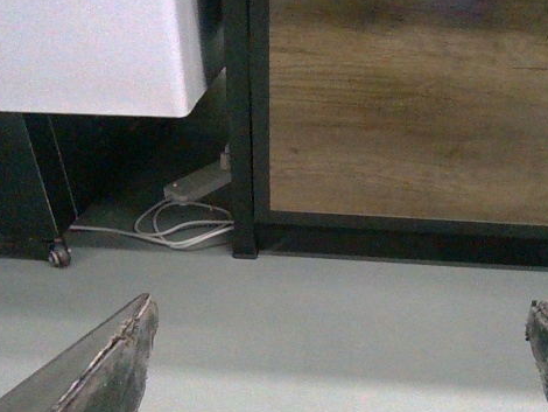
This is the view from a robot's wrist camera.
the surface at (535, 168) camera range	78.2 centimetres
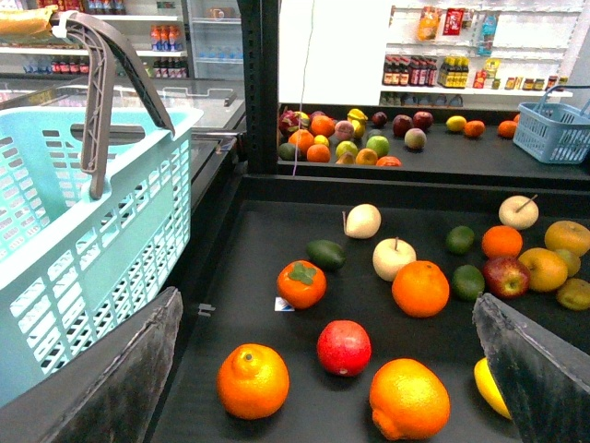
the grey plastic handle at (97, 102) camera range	27.9 centimetres
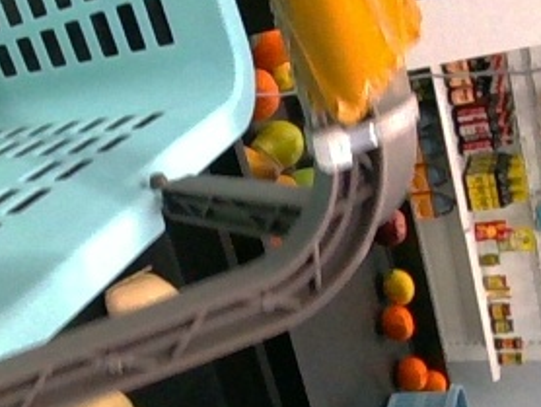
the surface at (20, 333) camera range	19.6 centimetres
